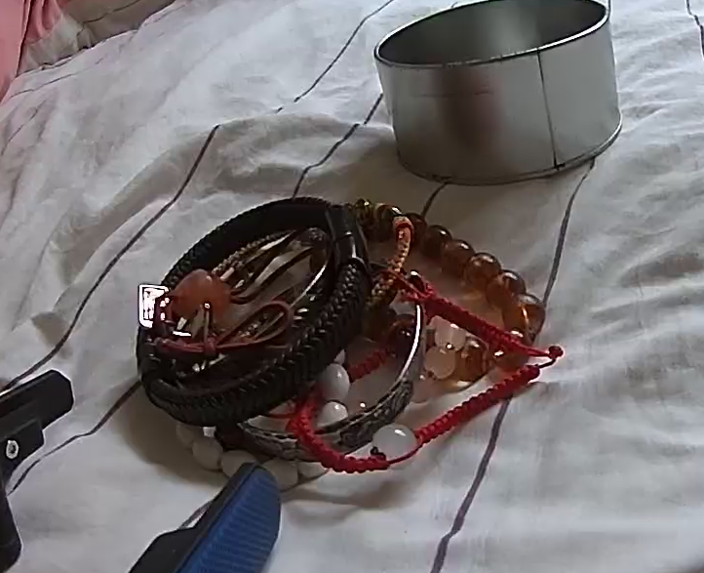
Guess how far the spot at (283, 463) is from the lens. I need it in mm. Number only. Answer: 139
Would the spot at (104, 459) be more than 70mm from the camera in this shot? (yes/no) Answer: yes
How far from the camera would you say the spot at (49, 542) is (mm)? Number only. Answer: 119
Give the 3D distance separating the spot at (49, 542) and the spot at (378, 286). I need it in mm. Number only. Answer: 108
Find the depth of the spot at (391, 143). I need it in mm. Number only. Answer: 250
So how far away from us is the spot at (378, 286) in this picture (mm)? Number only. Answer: 161
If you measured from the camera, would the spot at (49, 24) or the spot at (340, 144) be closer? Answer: spot at (340, 144)
